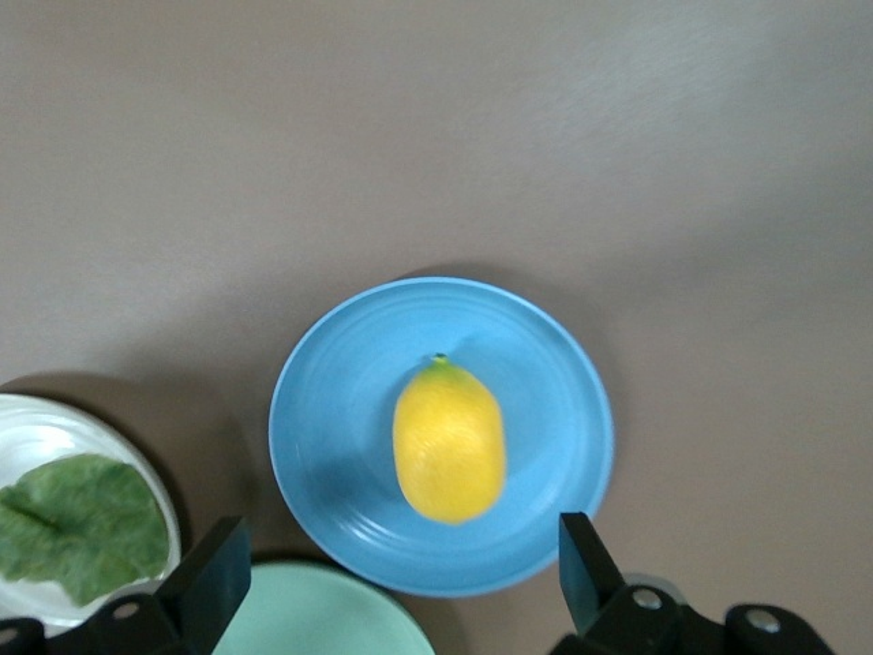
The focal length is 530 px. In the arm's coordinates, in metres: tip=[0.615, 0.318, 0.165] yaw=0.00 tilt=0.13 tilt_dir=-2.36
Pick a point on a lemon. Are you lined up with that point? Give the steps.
Lemon: pixel (450, 450)
Spot straight below the gripper: (436, 403)
Offset right in the image ≈ 0.008 m
Offset up in the image ≈ -0.020 m
Image right, in the arm's axes = (cos(yaw), sin(yaw)) = (cos(0.00), sin(0.00)) = (1.000, 0.000)
Image up, in the arm's axes = (-sin(yaw), cos(yaw)) = (0.000, 1.000)
Move = offset right × image right + offset up × image up = 0.008 × (1.000, 0.000) + (-0.020) × (0.000, 1.000) = (0.008, -0.020) m
New position = tip + move = (0.615, 0.318) + (0.008, -0.020) = (0.623, 0.298) m
Distance to move = √(0.008² + (-0.020)²) = 0.022 m
Lined up (within 0.02 m)? 0.022 ≥ 0.02, so no
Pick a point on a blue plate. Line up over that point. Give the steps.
Blue plate: pixel (349, 367)
Spot straight below the gripper: (436, 403)
Offset right in the image ≈ -0.055 m
Offset up in the image ≈ 0.006 m
Image right, in the arm's axes = (cos(yaw), sin(yaw)) = (cos(0.00), sin(0.00)) = (1.000, 0.000)
Image up, in the arm's axes = (-sin(yaw), cos(yaw)) = (0.000, 1.000)
Move = offset right × image right + offset up × image up = -0.055 × (1.000, 0.000) + 0.006 × (0.000, 1.000) = (-0.055, 0.006) m
New position = tip + move = (0.615, 0.318) + (-0.055, 0.006) = (0.560, 0.324) m
Distance to move = √((-0.055)² + 0.006²) = 0.055 m
Lined up to begin with (within 0.02 m)? 0.055 ≥ 0.02, so no
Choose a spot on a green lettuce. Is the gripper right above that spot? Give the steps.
Green lettuce: pixel (83, 526)
Spot straight below the gripper: (436, 403)
Offset right in the image ≈ -0.222 m
Offset up in the image ≈ -0.093 m
Image right, in the arm's axes = (cos(yaw), sin(yaw)) = (cos(0.00), sin(0.00)) = (1.000, 0.000)
Image up, in the arm's axes = (-sin(yaw), cos(yaw)) = (0.000, 1.000)
Move = offset right × image right + offset up × image up = -0.222 × (1.000, 0.000) + (-0.093) × (0.000, 1.000) = (-0.222, -0.093) m
New position = tip + move = (0.615, 0.318) + (-0.222, -0.093) = (0.393, 0.225) m
Distance to move = √((-0.222)² + (-0.093)²) = 0.241 m
Lined up (within 0.02 m)? 0.241 ≥ 0.02, so no
